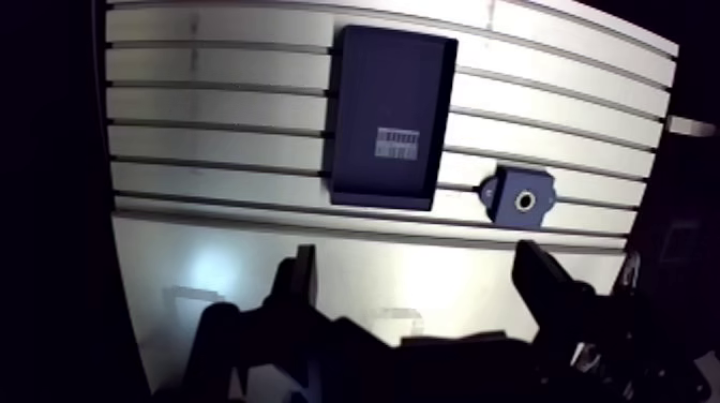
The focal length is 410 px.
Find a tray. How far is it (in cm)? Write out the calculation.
Pixel: (370, 76)
Edge pixels: (376, 207), (396, 31)
Apparent size = sqrt((396 - 376)^2 + (207 - 31)^2) = 177 px
Physical size: about 21.0 cm
Depth = focal length * physical size / apparent size = 410 * 21.0 / 177 = 48.6 cm
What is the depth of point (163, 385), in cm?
63.7
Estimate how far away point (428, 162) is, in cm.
49.4
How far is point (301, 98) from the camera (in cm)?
46.5
